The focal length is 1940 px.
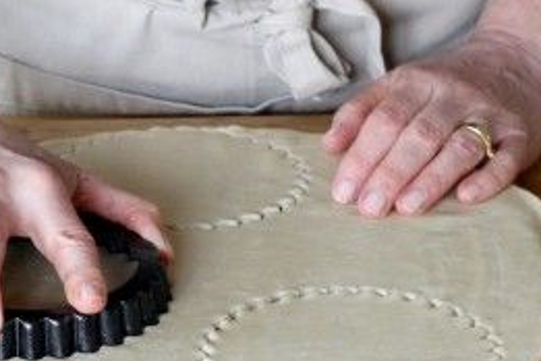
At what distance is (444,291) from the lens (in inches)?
38.5

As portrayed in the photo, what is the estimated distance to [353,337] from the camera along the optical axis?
3.05ft

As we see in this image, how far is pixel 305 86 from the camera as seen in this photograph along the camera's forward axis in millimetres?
1218

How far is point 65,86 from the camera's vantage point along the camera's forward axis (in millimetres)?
1273

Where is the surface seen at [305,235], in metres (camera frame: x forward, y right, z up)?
(1.03, 0.02, -0.03)

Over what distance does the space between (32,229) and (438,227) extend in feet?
0.76

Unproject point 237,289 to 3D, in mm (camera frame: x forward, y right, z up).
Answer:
(967, -17, -54)

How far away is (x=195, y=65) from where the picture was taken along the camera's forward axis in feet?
4.13

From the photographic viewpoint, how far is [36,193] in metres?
0.96

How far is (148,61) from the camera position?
1.26 meters

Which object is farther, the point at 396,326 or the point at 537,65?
the point at 537,65

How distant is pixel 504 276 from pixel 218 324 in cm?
16

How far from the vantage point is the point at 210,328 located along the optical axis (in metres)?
0.93

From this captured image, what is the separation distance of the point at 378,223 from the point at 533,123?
16cm

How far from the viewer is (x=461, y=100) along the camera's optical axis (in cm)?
114

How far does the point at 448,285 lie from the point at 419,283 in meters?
0.01

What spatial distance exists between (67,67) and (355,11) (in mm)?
194

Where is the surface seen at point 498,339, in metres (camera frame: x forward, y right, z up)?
(0.94, 0.11, -0.08)

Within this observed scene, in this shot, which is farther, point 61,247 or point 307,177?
point 307,177

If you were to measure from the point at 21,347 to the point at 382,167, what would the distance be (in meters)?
0.26
